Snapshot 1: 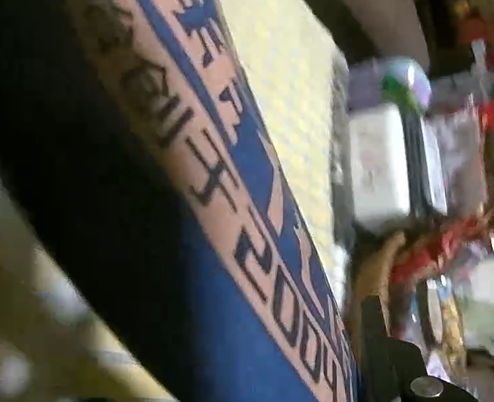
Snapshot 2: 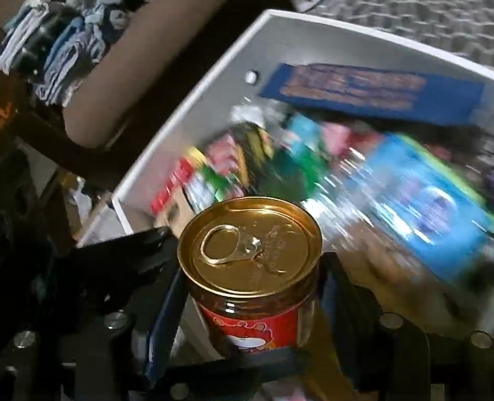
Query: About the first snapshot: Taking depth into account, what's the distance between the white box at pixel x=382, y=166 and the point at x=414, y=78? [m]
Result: 0.201 metres
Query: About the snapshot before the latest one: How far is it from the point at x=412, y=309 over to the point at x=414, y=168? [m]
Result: 0.191 metres
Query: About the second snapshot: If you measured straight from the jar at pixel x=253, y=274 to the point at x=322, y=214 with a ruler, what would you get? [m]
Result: 0.167 metres
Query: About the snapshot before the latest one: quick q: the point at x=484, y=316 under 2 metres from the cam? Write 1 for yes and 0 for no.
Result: 1
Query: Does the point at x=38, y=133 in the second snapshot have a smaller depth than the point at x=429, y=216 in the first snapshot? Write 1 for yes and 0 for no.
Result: 0
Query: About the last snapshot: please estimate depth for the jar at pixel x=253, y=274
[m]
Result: 0.101 metres
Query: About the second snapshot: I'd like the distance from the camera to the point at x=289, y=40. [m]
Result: 0.368 metres
